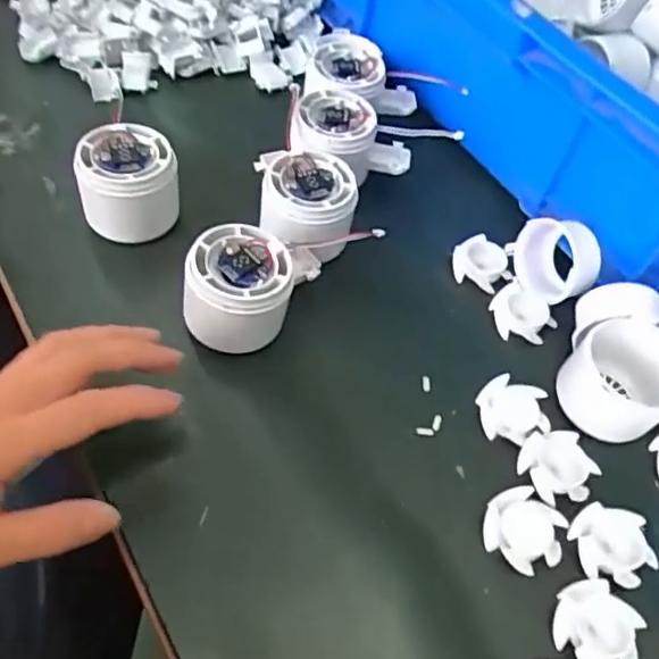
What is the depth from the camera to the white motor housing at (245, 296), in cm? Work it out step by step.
Edge pixels: (238, 223), (238, 354)
Real size across the line of sight: about 7.4 cm
Size in pixels = 354 - 223 = 131 px
Focal length: about 650 px
Depth = focal length * real size / size in pixels = 650 * 7.4 / 131 = 36.7 cm
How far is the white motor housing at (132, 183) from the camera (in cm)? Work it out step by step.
Edge pixels: (124, 122), (124, 244)
Real size across the line of sight: about 7.6 cm
Size in pixels = 244 - 122 = 122 px
Depth = focal length * real size / size in pixels = 650 * 7.6 / 122 = 40.5 cm
